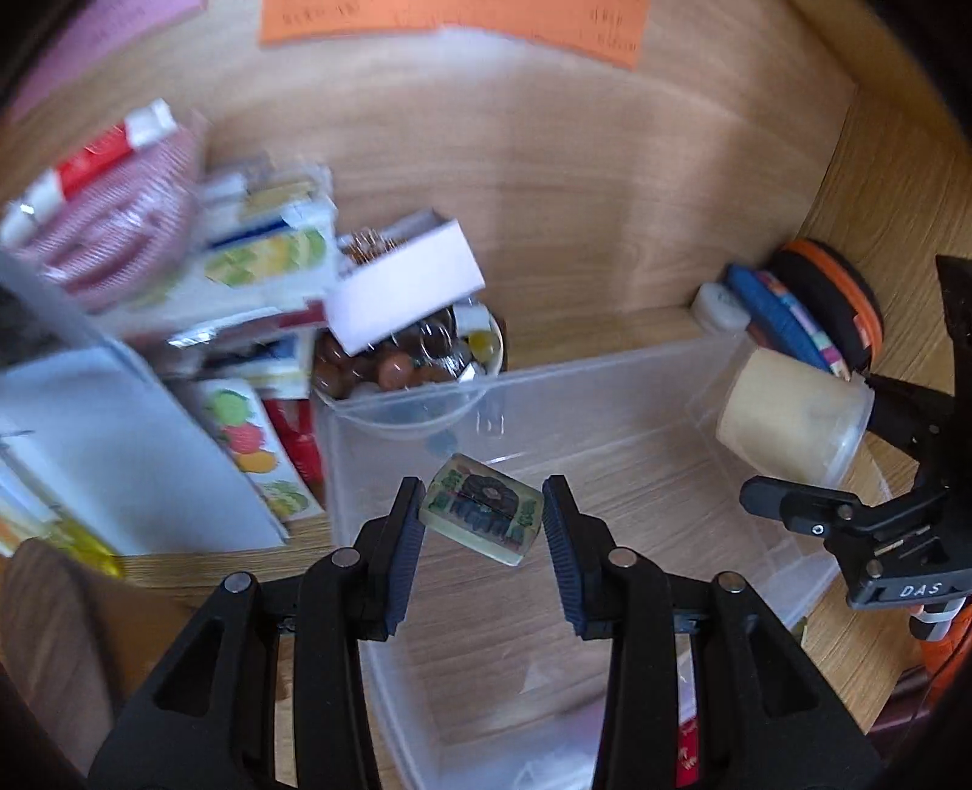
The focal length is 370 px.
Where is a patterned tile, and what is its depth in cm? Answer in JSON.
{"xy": [480, 509], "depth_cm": 10.9}
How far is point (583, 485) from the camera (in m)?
0.214
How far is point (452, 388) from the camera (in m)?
0.158
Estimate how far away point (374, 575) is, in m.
0.073
